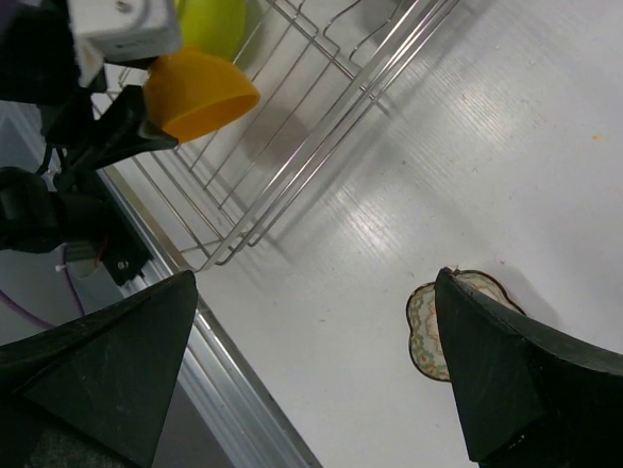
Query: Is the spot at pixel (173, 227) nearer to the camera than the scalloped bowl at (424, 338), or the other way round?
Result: the scalloped bowl at (424, 338)
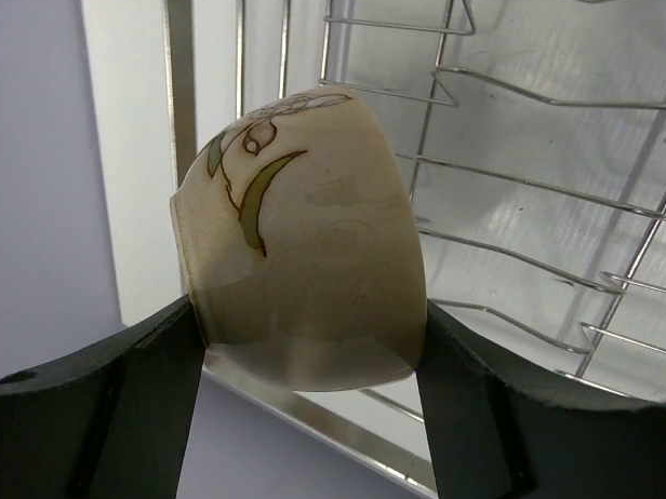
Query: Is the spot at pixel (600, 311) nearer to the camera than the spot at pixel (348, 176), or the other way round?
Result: the spot at pixel (348, 176)
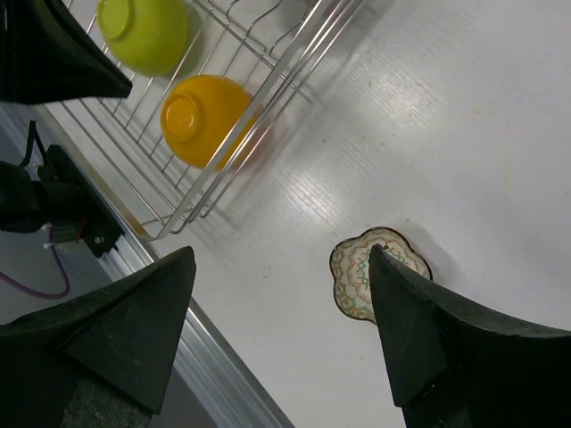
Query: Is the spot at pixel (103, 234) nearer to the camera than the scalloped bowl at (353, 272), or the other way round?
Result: the scalloped bowl at (353, 272)
